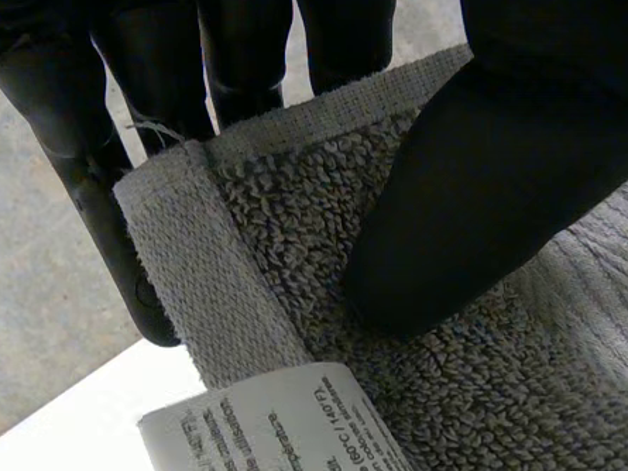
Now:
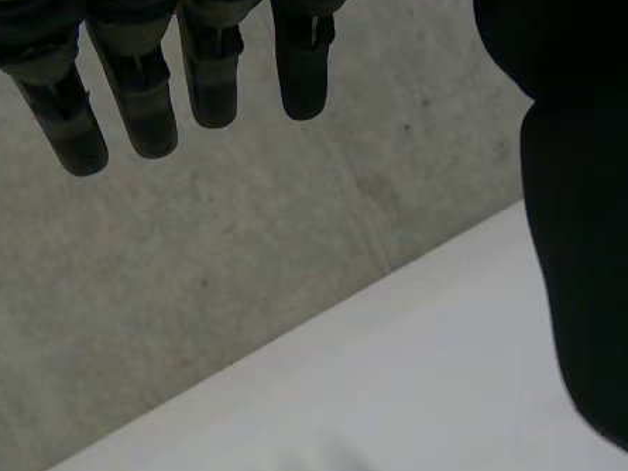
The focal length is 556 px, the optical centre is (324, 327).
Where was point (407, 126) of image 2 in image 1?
out of view
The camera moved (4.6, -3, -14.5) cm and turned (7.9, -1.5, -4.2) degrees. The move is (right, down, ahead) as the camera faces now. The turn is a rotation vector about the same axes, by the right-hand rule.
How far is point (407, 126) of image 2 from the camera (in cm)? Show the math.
In image 1: out of view, so can't triangulate
Depth by eye ≈ 68.1 cm
